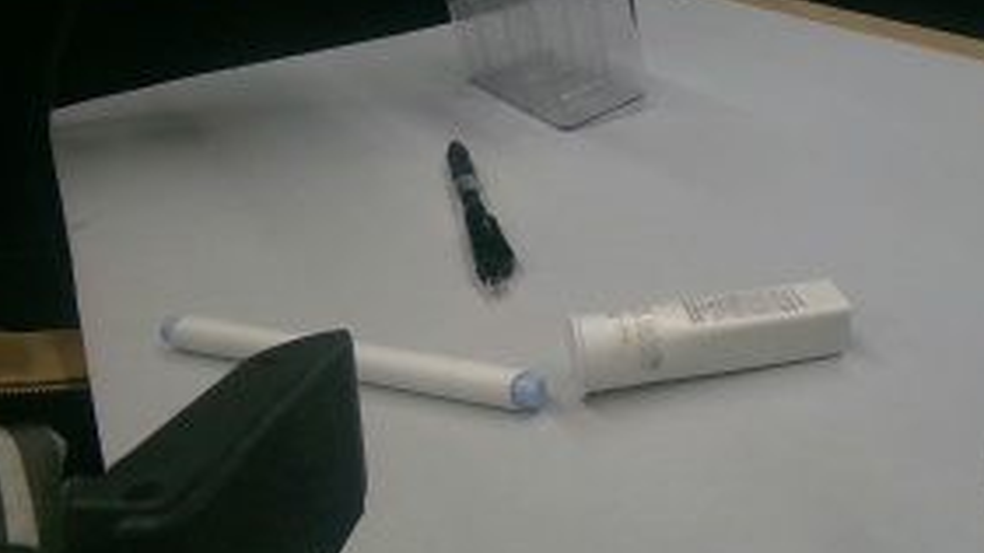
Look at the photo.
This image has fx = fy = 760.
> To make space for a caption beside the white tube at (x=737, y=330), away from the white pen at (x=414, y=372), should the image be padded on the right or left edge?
right
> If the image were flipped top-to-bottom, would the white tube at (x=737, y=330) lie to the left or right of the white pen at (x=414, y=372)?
right
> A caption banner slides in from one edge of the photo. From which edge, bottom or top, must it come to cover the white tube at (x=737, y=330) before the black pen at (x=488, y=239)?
bottom
